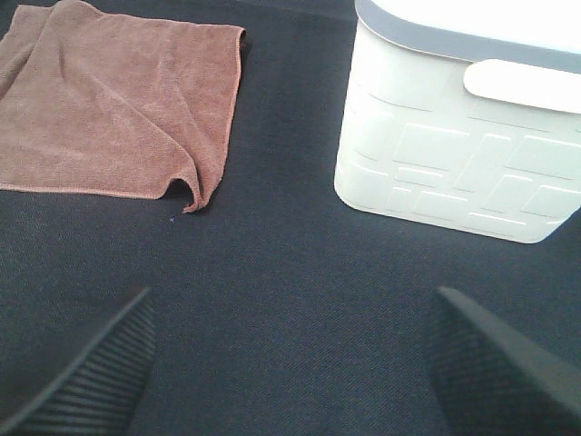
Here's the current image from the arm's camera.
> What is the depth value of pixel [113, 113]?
51.4 centimetres
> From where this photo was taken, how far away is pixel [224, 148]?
49.4 centimetres
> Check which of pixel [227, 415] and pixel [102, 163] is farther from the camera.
Pixel [102, 163]
